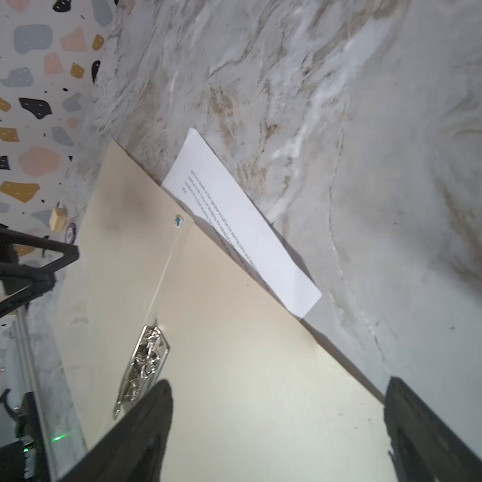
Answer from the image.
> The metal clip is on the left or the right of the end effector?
left
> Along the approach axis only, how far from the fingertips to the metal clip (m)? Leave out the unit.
0.136
